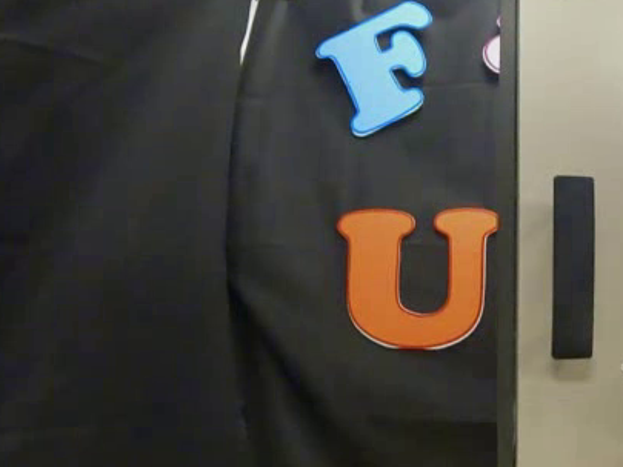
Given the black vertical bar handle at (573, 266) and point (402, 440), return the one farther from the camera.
Point (402, 440)
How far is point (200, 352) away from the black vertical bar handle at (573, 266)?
75.6 centimeters
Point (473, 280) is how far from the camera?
82.0 centimeters
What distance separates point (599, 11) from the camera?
35.7 centimeters
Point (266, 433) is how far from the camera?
96.0 centimeters
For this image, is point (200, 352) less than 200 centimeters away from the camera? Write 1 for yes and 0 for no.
1
